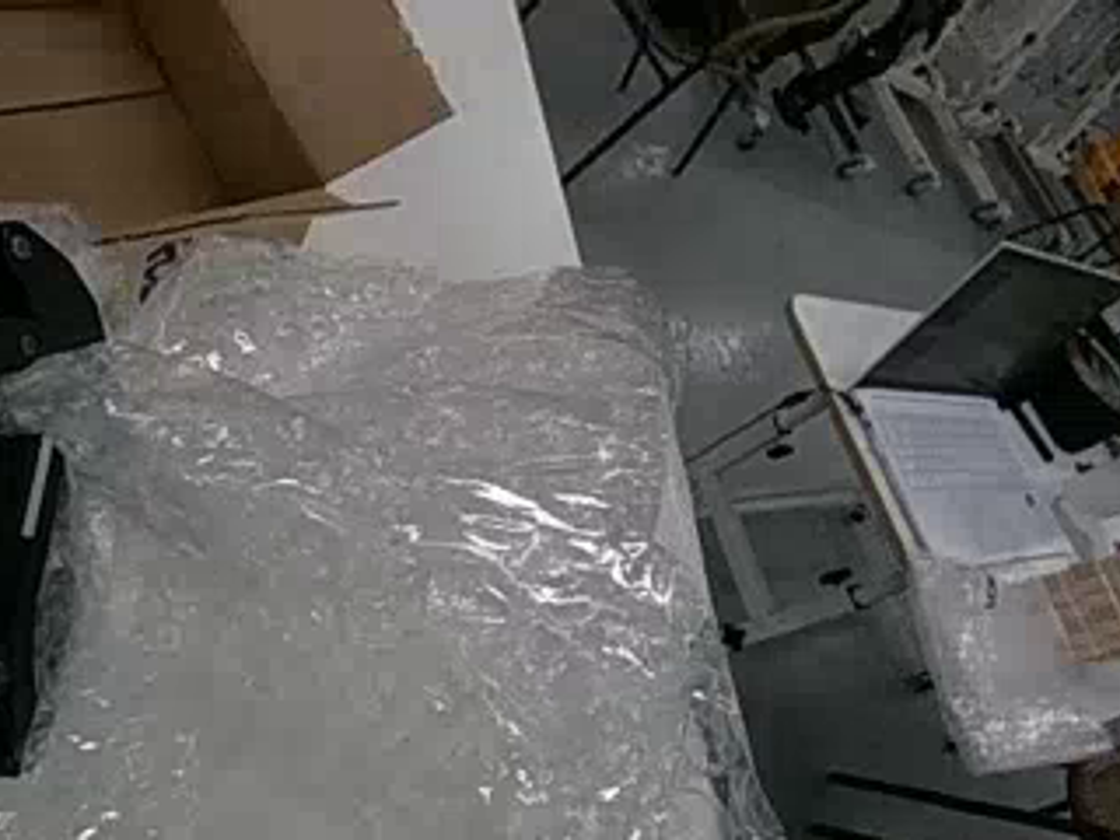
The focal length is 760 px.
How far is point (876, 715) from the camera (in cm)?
178.9
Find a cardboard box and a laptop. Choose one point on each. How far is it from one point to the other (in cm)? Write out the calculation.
Cardboard box: pixel (169, 113), depth: about 44.3 cm
Laptop: pixel (960, 369), depth: about 102.0 cm
Difference across the image: about 85.2 cm
Depth difference = 102.0 - 44.3 = 57.7 cm
Straight-line distance = sqrt(difference across the image^2 + depth difference^2) = sqrt(85.2^2 + 57.7^2) = 102.9 cm
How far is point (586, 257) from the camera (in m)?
2.142
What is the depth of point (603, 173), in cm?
234.7
